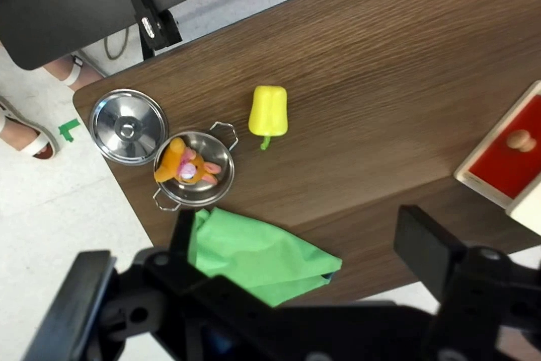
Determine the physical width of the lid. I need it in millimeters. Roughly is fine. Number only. 91
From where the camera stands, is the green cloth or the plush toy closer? plush toy
